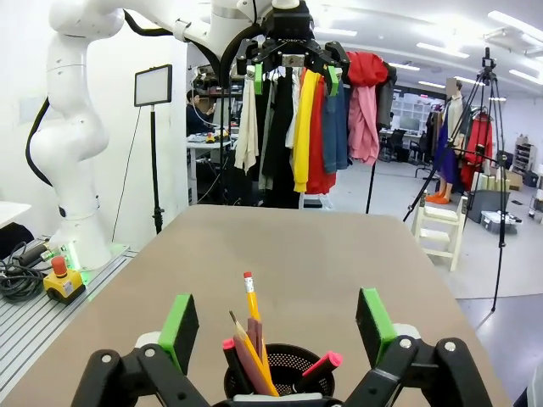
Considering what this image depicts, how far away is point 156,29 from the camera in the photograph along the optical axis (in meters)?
0.597

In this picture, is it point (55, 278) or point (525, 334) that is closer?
point (55, 278)

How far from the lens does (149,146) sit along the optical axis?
5.604ft

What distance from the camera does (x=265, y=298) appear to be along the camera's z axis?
47.3 centimetres

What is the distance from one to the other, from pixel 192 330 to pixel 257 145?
179.0 centimetres

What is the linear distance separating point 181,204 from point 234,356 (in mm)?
1935

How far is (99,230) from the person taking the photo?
74.6 cm

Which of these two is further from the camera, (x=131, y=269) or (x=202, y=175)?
(x=202, y=175)

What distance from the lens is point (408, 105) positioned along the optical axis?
16.513 feet

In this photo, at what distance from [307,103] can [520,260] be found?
8.959 ft

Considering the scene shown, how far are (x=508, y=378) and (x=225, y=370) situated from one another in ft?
5.861

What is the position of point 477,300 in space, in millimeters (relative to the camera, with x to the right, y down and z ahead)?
(1556, 665, 1899)

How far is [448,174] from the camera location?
13.393 ft

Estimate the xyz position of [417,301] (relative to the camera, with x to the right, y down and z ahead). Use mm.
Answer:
(240, 147, 456)

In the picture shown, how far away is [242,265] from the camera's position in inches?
22.11

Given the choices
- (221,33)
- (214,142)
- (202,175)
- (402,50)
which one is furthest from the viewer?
(402,50)

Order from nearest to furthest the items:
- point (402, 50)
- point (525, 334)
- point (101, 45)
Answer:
point (101, 45) → point (525, 334) → point (402, 50)

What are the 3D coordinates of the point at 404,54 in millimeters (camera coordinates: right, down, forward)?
(2465, -2936, 4827)

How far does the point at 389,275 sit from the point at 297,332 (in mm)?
232

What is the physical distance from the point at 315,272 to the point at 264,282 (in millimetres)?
98

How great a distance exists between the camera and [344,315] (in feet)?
1.412

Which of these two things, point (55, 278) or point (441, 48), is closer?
point (55, 278)

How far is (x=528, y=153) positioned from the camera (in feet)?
15.808
